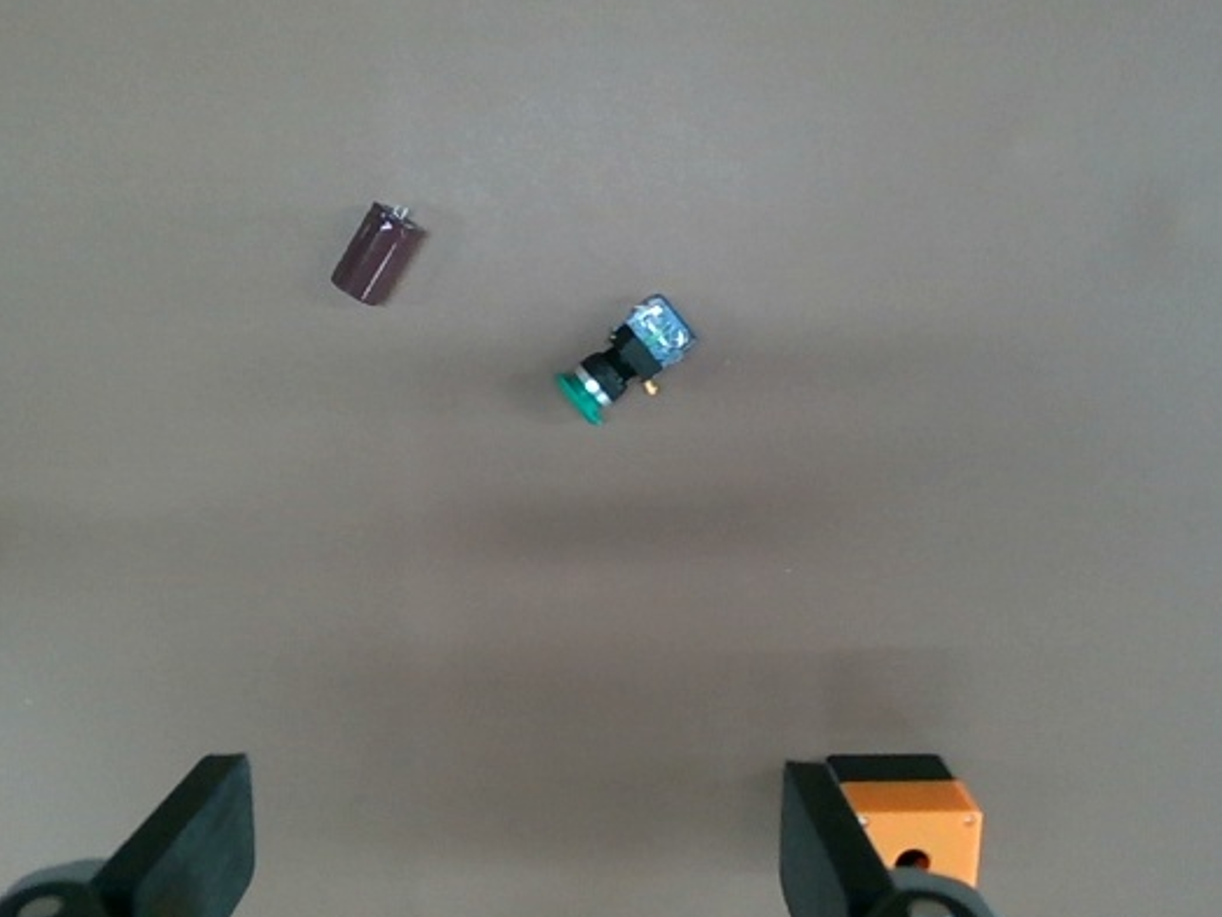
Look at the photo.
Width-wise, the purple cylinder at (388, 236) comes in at 31 mm.
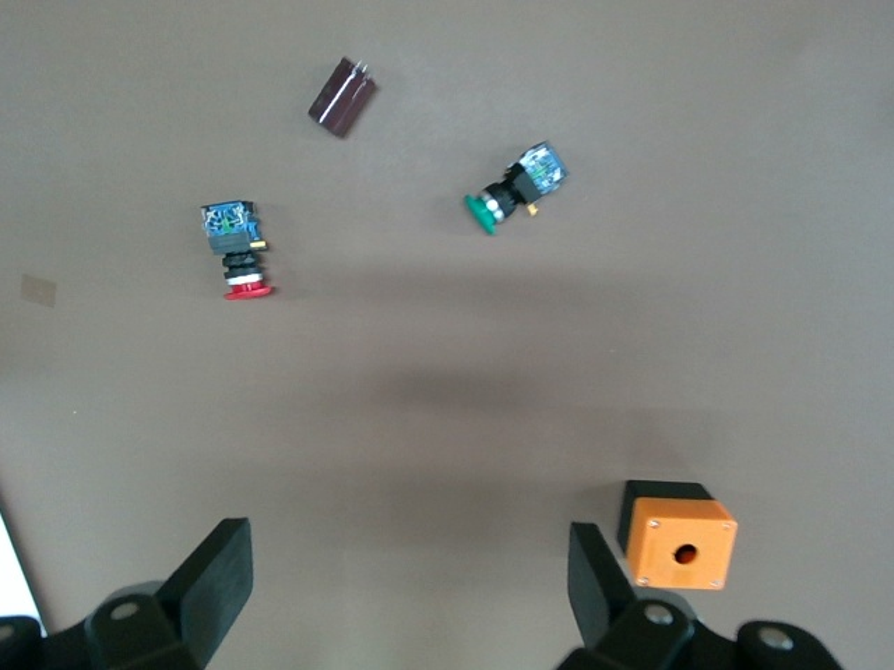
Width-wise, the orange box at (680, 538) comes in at 88 mm.
